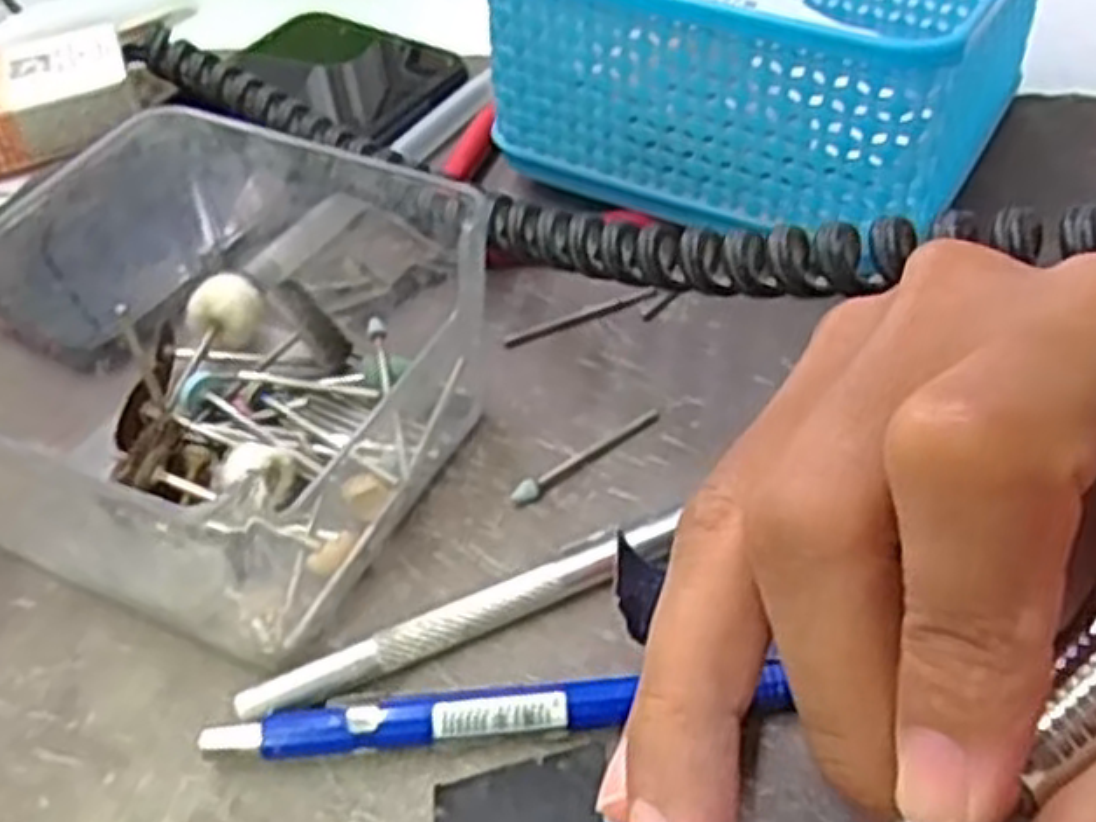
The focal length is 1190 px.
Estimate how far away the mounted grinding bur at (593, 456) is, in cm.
27.7
